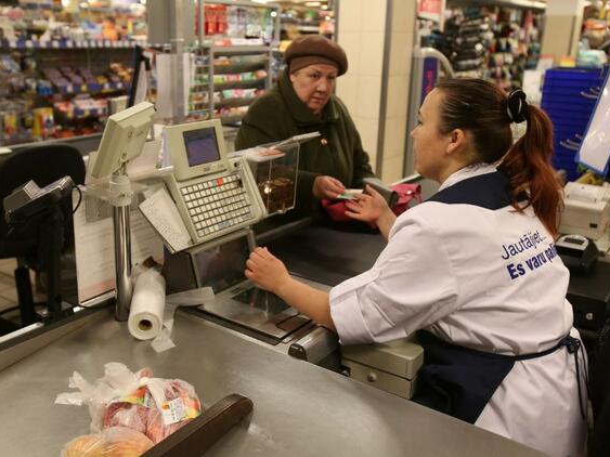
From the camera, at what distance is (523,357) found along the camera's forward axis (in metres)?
1.46

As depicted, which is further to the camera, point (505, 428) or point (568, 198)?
point (568, 198)

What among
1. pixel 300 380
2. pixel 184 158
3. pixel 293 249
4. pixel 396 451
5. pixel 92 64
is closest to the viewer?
pixel 396 451

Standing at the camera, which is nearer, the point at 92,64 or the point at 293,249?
the point at 293,249

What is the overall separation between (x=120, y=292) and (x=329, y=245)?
88cm

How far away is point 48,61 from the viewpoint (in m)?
5.25

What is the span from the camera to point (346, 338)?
1456 mm

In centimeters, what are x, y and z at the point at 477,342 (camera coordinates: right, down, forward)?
(42, 28, 145)

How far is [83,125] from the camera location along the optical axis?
17.8 feet

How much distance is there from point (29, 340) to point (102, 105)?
436 cm

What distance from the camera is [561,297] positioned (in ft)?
4.98

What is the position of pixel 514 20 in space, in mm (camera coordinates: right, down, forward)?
(2704, -2698, 7762)

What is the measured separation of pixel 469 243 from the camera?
1386mm

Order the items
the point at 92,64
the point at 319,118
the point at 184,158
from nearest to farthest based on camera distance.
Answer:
the point at 184,158 → the point at 319,118 → the point at 92,64

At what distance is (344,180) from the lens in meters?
2.67

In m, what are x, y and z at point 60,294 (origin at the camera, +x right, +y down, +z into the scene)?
(-0.64, 0.17, 1.54)

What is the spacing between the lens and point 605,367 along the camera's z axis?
1.48 metres

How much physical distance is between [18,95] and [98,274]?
405 cm

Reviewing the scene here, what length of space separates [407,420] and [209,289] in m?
0.67

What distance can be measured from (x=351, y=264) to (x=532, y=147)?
2.36ft

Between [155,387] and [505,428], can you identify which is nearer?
[155,387]

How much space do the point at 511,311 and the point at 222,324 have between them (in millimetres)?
732

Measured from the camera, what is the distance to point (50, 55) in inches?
207
